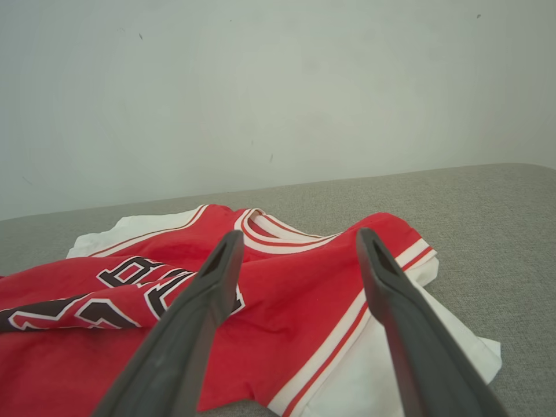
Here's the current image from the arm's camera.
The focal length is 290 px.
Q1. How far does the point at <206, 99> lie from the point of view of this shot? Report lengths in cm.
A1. 55.1cm

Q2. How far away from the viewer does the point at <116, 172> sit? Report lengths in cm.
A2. 64.7cm

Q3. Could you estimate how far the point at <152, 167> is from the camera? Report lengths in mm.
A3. 630mm

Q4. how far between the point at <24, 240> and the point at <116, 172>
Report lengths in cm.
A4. 26.5cm

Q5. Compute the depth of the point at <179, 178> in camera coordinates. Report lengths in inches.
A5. 24.9in

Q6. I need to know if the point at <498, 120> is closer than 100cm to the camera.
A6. Yes

